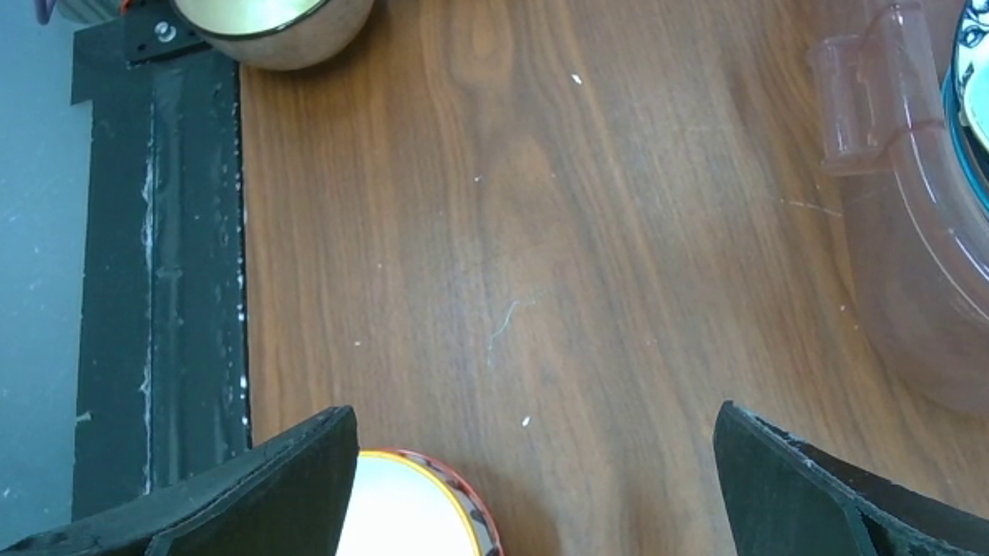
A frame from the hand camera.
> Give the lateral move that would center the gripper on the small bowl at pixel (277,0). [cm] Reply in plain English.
The TCP must translate sideways to align with the small bowl at pixel (277,0), by 17.7 cm to the left.
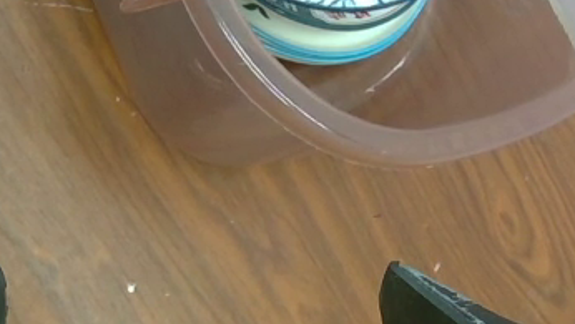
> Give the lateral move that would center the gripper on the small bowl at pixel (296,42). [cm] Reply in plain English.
The TCP must translate sideways to align with the small bowl at pixel (296,42), by 5.8 cm to the right.
